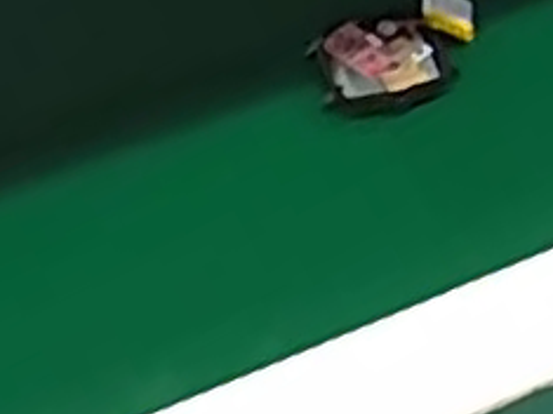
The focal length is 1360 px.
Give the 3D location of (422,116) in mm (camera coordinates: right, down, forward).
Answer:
(51, -31, 466)

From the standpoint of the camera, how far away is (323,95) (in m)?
0.468

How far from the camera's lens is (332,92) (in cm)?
46.8

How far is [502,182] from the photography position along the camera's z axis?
464 mm

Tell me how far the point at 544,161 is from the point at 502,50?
44mm

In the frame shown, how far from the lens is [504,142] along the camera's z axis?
1.547 ft

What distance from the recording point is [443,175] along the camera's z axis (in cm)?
46.1

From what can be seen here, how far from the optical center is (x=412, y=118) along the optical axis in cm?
46.5

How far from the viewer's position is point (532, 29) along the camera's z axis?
0.492m

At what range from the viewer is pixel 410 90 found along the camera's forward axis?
0.467m

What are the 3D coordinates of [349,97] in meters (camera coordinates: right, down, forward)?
(0.025, -0.038, 0.467)

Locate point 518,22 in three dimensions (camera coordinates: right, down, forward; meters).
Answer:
(0.088, -0.067, 0.490)

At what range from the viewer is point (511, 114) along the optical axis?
1.565 ft
